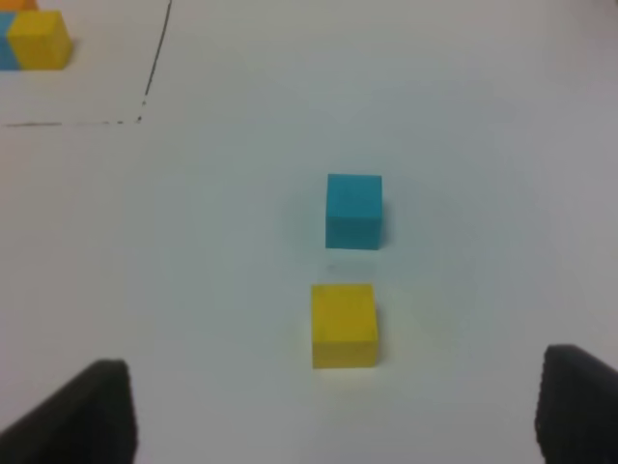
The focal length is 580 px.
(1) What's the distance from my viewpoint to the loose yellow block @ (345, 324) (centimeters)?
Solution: 35.9
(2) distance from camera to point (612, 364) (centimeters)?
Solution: 36.6
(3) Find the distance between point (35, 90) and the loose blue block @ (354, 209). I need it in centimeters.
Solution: 36.4
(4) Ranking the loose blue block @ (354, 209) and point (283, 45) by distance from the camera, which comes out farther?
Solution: point (283, 45)
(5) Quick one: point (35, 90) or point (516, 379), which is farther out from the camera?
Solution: point (35, 90)
